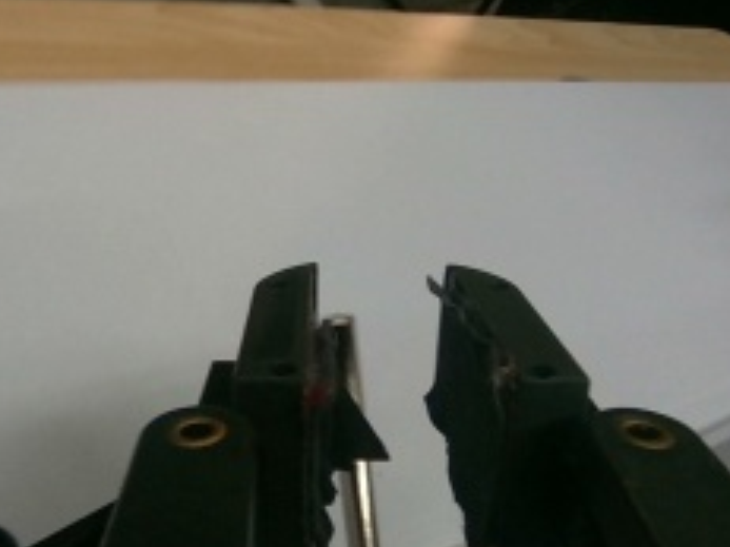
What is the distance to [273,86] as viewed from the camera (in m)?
0.265

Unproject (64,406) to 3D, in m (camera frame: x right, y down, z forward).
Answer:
(-0.068, 0.030, 0.150)

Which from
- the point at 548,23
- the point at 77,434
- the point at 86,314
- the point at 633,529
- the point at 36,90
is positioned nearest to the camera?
the point at 633,529

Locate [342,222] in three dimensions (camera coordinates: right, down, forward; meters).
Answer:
(-0.008, -0.016, 0.226)

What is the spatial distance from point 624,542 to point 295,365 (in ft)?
0.126

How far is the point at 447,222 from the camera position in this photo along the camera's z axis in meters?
0.246

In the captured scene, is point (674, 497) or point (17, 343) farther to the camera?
point (17, 343)

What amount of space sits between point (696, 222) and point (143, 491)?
30.3cm

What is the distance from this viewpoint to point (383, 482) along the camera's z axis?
16.8 cm

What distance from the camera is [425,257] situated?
0.230 metres

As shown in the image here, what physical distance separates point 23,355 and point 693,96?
391 mm

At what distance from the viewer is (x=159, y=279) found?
0.184 metres

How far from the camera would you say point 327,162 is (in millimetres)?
245

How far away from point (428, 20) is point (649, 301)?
0.219m

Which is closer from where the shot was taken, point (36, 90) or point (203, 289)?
point (203, 289)

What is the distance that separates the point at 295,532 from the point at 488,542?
2.4 cm

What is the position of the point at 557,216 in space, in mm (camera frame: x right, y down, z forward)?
(74, -22, 275)

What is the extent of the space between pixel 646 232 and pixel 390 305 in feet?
0.452

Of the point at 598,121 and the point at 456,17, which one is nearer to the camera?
the point at 598,121

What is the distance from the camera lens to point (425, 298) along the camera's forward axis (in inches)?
8.53

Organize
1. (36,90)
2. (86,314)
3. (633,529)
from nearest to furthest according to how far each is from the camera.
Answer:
(633,529)
(86,314)
(36,90)

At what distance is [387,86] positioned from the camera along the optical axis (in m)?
0.295

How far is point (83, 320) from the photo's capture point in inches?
6.56
